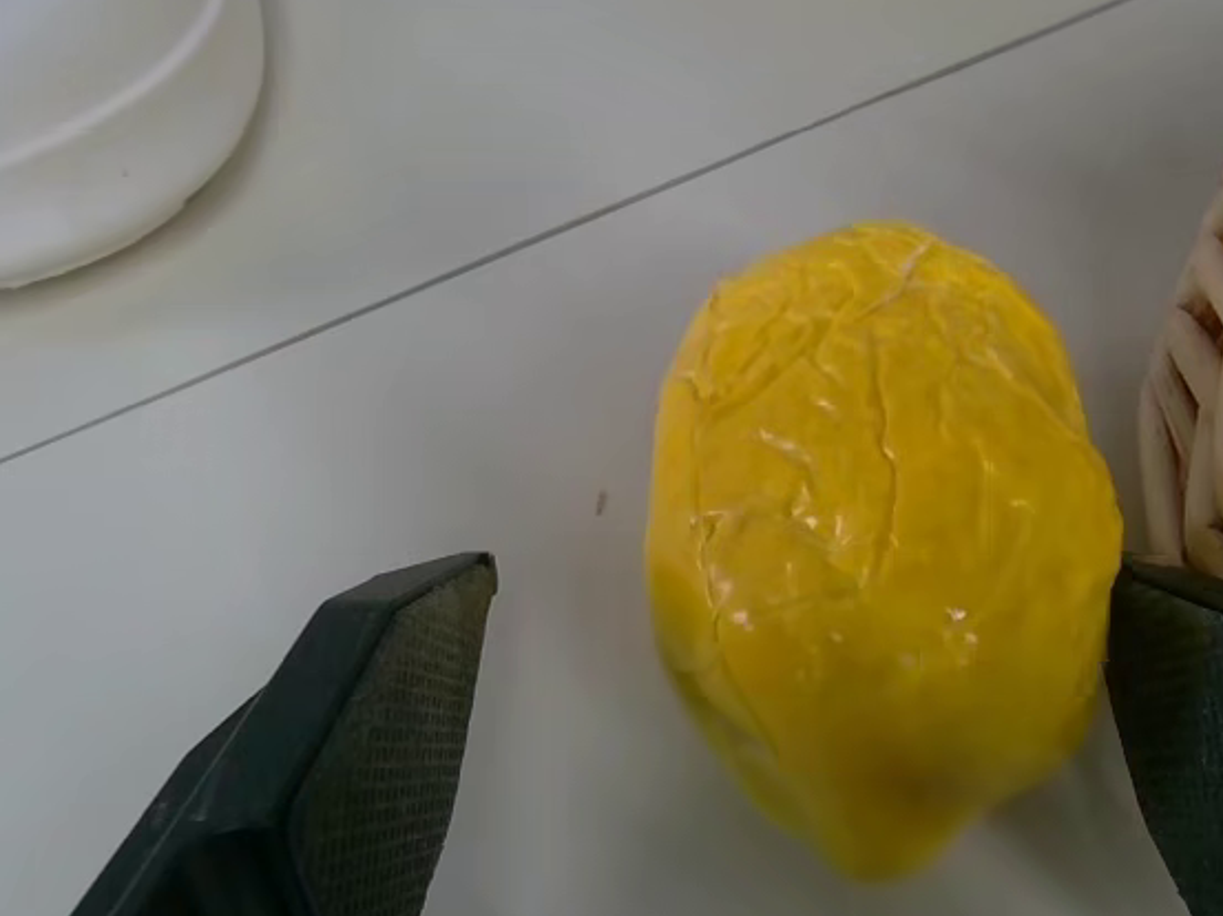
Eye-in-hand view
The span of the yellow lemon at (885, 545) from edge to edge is 5 centimetres.
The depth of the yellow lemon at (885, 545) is 7 centimetres.
